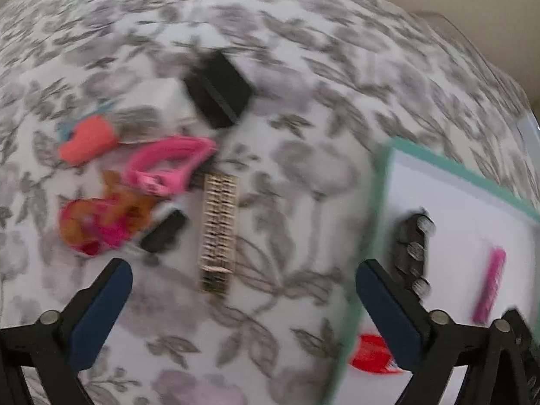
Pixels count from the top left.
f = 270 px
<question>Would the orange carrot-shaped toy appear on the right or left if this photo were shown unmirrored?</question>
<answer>Left</answer>
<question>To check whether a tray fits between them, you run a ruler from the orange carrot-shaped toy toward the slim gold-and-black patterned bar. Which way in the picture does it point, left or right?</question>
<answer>Right</answer>
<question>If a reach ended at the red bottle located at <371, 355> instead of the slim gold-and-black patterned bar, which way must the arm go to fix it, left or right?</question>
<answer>Left</answer>
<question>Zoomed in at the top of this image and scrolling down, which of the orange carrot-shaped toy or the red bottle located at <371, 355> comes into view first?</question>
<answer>The orange carrot-shaped toy</answer>
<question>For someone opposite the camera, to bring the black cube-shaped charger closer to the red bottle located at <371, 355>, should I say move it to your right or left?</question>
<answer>Left</answer>
